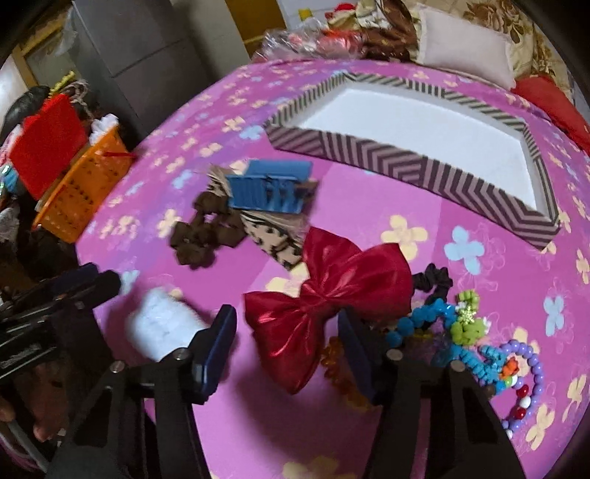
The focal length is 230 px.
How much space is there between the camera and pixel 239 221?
0.618 ft

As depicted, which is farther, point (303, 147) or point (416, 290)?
point (303, 147)

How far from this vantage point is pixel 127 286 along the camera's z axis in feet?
0.705

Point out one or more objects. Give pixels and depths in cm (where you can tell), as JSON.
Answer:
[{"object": "brown scrunchie", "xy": [205, 232], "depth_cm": 18.7}, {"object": "red bow", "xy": [332, 299], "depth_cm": 12.9}, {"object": "orange basket", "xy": [81, 188]}, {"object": "white fluffy scrunchie", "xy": [162, 324], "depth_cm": 12.6}, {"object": "chevron-striped box", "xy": [413, 162], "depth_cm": 15.4}]

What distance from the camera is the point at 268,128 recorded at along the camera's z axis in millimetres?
233

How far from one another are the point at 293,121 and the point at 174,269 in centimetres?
23.5

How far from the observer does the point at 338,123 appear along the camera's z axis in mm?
261

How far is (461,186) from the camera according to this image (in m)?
0.136

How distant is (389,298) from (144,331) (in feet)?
0.508

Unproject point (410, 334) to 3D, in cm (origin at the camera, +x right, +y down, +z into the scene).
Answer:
(6.8, 4.4, 10.2)

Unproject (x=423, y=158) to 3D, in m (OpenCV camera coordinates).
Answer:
(0.111, -0.075, 0.144)

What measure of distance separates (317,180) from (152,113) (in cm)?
124.4

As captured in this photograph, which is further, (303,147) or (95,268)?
(303,147)

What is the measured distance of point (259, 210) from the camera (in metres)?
0.181

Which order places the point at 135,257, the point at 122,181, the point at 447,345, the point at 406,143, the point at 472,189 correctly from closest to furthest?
the point at 447,345 → the point at 472,189 → the point at 406,143 → the point at 135,257 → the point at 122,181

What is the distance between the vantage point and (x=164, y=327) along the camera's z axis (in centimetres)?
12.5

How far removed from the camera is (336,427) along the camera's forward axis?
0.332ft

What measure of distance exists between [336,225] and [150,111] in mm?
1290
